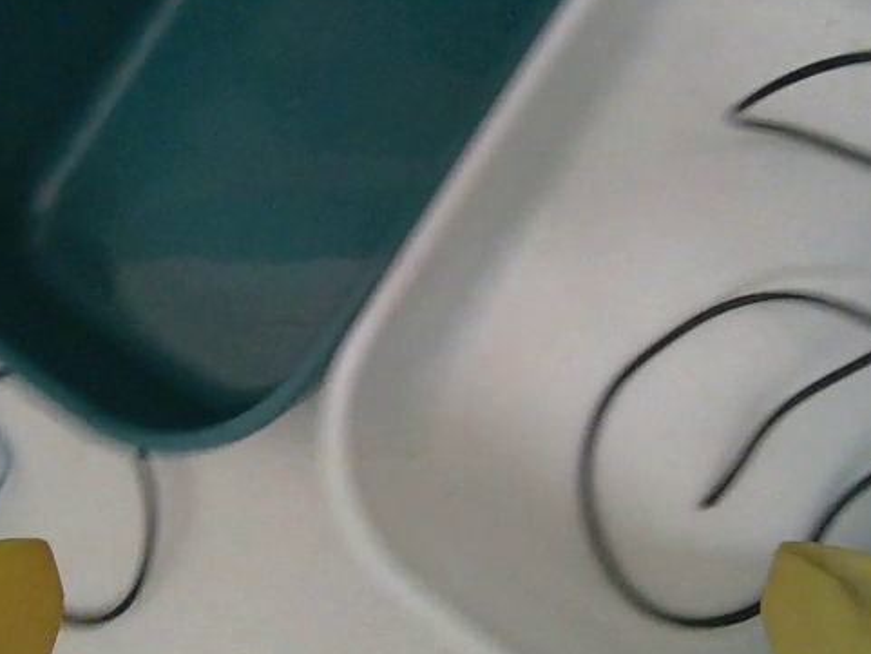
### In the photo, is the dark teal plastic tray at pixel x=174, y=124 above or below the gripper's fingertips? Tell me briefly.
In the photo, the dark teal plastic tray at pixel x=174, y=124 is above the gripper's fingertips.

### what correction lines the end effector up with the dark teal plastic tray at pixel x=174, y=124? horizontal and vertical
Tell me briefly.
Shift it 9.0 cm to the left and 1.9 cm up.

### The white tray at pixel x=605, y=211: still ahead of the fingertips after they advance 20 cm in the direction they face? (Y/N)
N

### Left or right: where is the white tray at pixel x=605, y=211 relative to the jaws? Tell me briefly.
Right, that's it.

